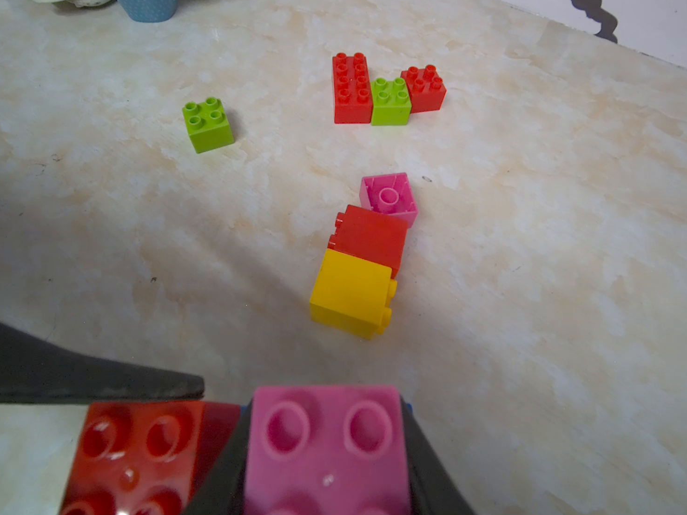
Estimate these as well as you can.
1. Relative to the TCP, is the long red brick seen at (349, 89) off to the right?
Yep.
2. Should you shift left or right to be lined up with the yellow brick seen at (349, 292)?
Right.
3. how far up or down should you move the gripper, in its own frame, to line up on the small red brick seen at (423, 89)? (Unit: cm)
Up: 6.9 cm.
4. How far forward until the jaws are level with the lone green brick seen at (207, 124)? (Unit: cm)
18.9 cm.
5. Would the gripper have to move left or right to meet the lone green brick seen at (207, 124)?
Left.
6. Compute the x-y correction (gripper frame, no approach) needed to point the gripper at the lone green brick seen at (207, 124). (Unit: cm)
Left: 9.5 cm and up: 4.8 cm.
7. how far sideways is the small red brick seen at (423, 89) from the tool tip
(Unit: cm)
Right: 8.1 cm.
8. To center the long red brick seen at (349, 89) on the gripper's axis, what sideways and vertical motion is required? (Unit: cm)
Right: 1.7 cm and up: 6.9 cm.
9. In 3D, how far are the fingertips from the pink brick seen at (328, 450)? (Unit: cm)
3.1 cm.
